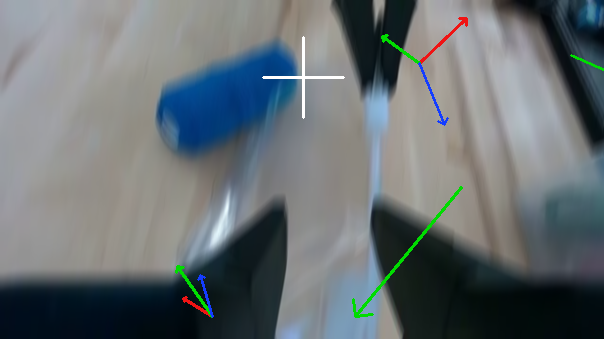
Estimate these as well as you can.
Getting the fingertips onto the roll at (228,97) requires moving 2.3 in left, 1.1 in up and 4.2 in forward.
